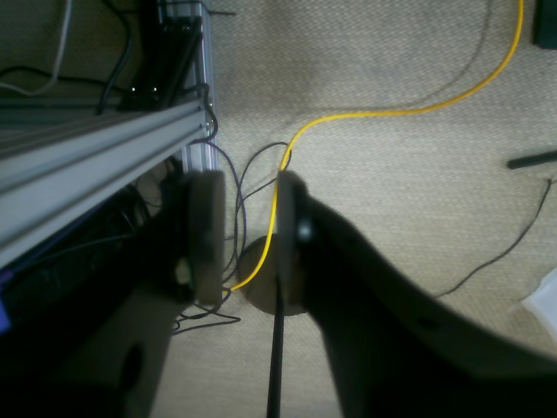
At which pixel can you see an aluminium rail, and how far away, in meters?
[21,169], 0.193 meters

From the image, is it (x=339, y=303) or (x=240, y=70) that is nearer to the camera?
(x=339, y=303)

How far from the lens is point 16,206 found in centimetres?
18.6

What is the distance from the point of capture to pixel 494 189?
0.688 meters

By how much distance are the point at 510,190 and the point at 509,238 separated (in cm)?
11.4

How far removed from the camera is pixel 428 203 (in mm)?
706

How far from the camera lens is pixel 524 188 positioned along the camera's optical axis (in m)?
0.684

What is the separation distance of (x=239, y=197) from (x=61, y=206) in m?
0.506

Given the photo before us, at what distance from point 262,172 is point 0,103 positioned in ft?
1.975

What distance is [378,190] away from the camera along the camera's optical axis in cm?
69.8

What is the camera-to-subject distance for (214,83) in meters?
0.629

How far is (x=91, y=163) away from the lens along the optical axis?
0.852 ft

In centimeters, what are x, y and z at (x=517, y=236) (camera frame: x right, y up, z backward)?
(50.9, -5.9, -72.8)

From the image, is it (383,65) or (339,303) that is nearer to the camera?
(339,303)

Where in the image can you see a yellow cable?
[398,112]

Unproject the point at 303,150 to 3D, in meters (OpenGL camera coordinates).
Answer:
(0.049, 0.121, -0.670)

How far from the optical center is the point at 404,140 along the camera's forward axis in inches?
25.79

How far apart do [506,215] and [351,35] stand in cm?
48.9
